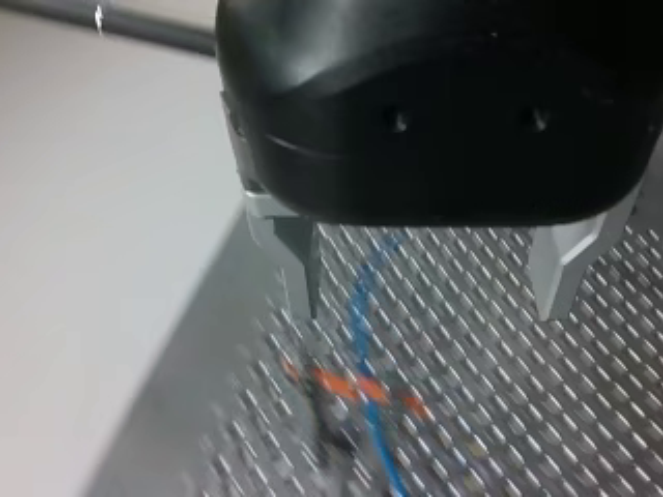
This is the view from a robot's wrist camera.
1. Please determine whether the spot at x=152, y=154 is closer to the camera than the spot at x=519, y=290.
No
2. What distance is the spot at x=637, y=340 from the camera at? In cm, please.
39.8 centimeters
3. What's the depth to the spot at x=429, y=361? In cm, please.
38.2 centimeters
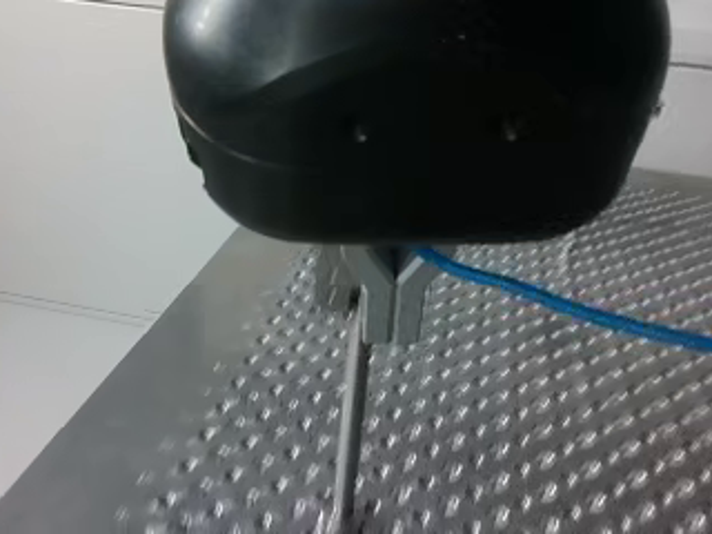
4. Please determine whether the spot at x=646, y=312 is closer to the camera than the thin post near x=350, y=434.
No
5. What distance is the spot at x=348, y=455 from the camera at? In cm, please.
24.6 centimeters
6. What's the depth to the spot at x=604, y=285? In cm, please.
46.4 centimeters
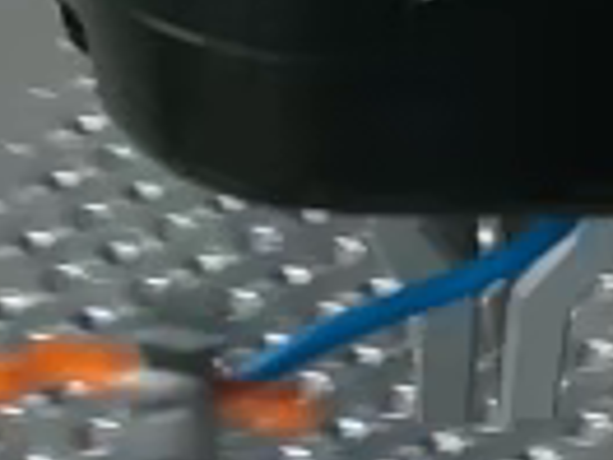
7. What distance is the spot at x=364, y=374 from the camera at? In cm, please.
29.5 centimeters
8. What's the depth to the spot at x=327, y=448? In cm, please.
28.2 centimeters
